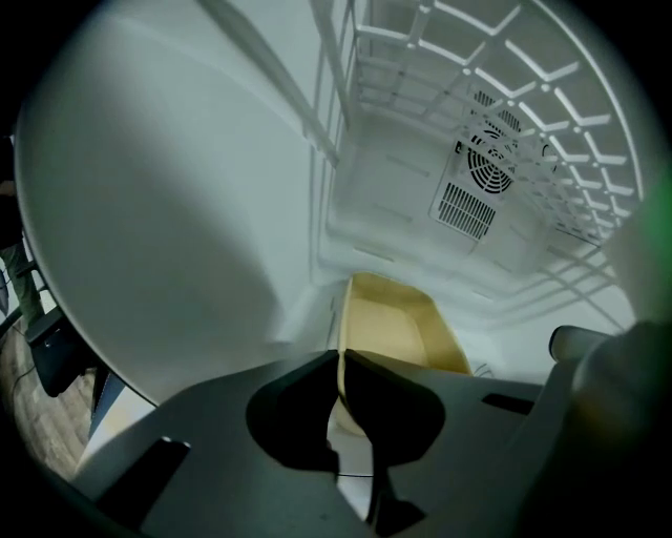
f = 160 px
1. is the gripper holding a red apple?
No, there's no red apple in the gripper.
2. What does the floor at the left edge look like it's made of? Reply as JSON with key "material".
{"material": "wood or wood-look planks"}
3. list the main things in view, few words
gripper, yellowish bin, white wire rack, vent grille, white enclosure
4. How far back from the lens is the tan container located at (394, 319) in mm?
187 millimetres
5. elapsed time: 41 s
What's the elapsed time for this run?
The elapsed time is 41 s.
6. Does the camera see point (452, 240) from a shorter distance than point (327, 132)?
no
